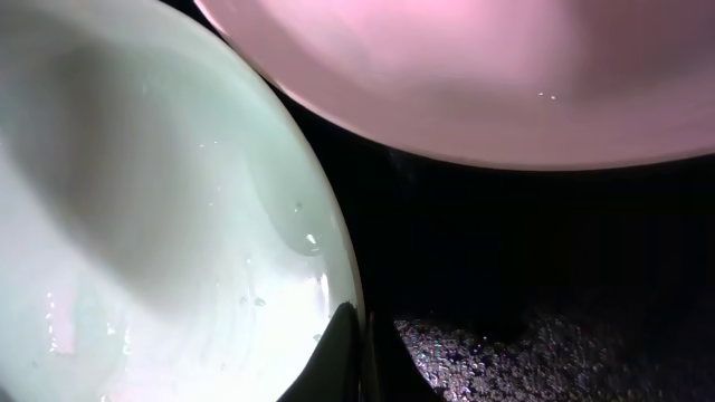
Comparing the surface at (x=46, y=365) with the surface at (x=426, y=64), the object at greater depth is the surface at (x=46, y=365).
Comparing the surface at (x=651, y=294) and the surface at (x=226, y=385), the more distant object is the surface at (x=226, y=385).
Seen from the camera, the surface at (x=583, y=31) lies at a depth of 3 inches.
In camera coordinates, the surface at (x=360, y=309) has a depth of 4 inches.
